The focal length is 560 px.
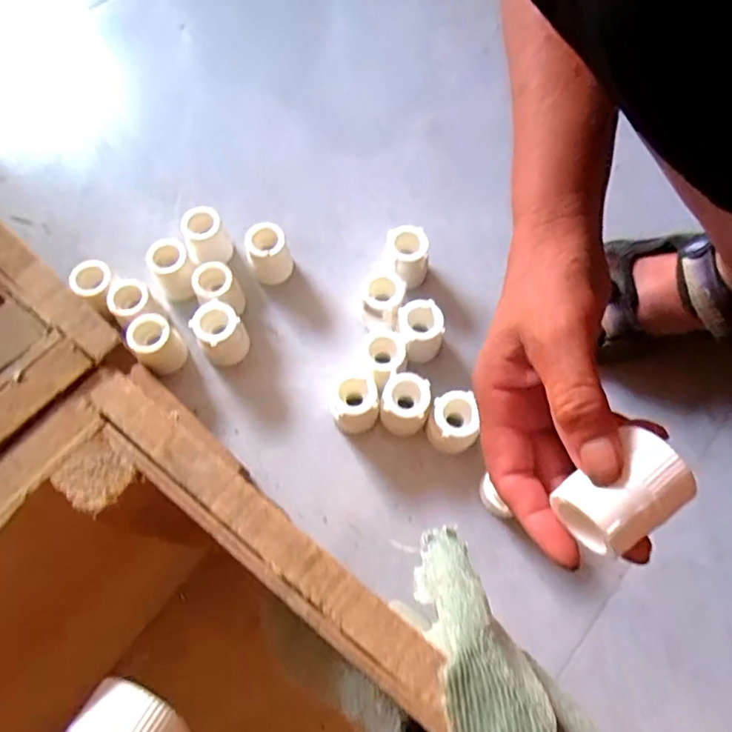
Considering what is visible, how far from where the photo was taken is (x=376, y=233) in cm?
55.0

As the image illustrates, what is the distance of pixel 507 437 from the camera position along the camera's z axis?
0.25 m

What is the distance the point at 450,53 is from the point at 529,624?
600mm

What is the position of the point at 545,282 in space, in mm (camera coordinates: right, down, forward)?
(77, -36, 238)

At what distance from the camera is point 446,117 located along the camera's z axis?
621mm

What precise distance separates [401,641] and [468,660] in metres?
0.02

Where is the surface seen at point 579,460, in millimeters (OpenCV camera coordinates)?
(85, 38, 222)

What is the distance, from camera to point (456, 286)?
504 millimetres

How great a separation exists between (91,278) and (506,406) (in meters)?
0.39

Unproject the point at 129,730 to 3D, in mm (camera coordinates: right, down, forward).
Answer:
(-79, 121, 185)

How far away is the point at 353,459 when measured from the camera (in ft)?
1.51

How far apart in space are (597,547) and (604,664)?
245mm

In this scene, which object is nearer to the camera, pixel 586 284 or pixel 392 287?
pixel 586 284

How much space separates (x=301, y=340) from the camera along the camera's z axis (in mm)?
499

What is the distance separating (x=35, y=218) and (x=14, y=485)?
0.46 meters

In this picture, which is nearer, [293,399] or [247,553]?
[247,553]

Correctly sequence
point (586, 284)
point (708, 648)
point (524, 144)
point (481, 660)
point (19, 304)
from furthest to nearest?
point (708, 648), point (524, 144), point (586, 284), point (19, 304), point (481, 660)

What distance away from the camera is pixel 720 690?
39.8 centimetres

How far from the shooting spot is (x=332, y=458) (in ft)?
1.50

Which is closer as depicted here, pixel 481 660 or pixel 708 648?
pixel 481 660

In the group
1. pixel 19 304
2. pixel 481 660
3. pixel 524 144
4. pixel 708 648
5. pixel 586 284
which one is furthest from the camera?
pixel 708 648

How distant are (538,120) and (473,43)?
0.47m

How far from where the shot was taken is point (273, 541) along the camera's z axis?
18.3cm
